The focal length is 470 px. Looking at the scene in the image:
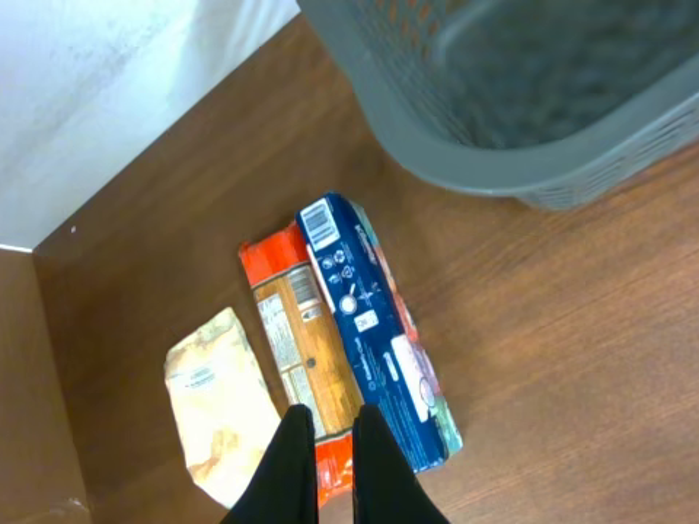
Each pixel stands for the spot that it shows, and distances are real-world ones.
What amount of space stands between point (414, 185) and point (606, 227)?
0.624 ft

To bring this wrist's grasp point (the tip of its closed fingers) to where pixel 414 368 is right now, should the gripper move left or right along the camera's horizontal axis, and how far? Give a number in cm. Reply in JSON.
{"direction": "right", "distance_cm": 5.7}

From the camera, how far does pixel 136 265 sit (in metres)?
0.688

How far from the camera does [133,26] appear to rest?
1.762 feet

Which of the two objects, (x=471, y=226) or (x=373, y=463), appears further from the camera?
(x=471, y=226)

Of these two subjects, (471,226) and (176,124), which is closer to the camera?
(471,226)

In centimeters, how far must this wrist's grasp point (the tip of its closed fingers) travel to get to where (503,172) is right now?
14.3

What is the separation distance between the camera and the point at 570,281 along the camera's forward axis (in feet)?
1.396

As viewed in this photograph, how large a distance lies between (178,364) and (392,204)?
33.3 centimetres

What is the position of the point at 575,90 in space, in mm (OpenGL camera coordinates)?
(206, 156, -426)

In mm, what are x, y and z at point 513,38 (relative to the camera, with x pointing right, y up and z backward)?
(161, 220, -461)

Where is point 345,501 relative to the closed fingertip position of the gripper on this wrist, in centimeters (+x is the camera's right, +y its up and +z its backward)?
(-0.4, -21.6, -39.7)

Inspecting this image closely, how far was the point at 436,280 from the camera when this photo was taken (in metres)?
0.482

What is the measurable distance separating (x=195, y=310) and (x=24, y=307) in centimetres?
34.0

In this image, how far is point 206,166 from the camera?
0.651m

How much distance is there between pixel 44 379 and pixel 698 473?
816mm

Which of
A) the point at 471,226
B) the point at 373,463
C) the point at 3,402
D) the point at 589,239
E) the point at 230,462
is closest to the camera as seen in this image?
the point at 373,463

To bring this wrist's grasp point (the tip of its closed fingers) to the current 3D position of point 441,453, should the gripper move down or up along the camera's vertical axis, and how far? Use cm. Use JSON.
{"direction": "down", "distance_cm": 12.3}

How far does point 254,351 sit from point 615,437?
1.266 feet

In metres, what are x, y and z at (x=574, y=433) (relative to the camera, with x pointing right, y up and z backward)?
(0.196, -0.149, -0.408)

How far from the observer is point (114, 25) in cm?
52.7

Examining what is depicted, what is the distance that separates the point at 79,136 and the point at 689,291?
724 mm

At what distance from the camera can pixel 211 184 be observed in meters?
0.642

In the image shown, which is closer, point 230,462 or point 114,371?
point 230,462

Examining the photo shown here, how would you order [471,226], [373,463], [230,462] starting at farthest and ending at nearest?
[230,462] → [471,226] → [373,463]

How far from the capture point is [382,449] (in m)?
0.073

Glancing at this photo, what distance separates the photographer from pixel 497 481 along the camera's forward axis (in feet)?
1.410
